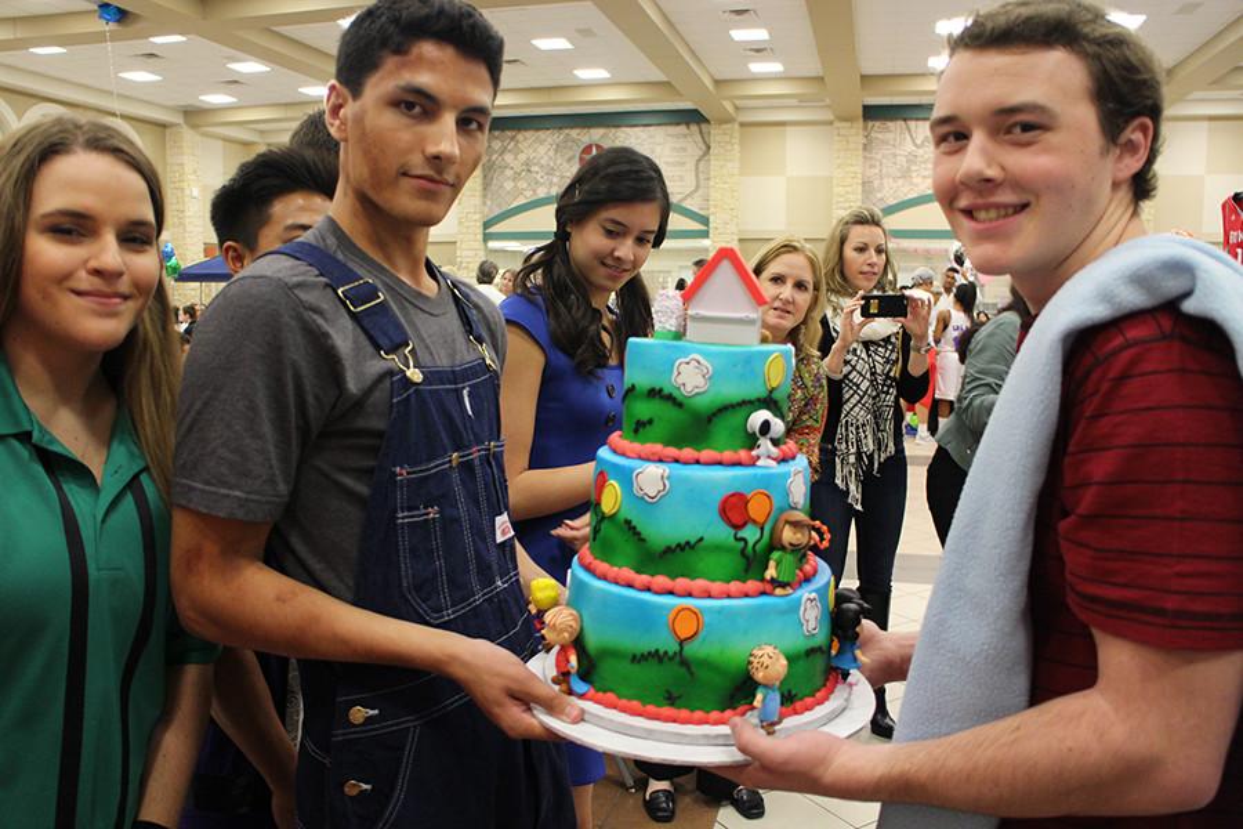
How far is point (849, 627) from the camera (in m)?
1.636
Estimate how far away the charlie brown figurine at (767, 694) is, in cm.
141.8
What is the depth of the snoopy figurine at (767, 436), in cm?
159.1
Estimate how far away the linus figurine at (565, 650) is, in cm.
155.0
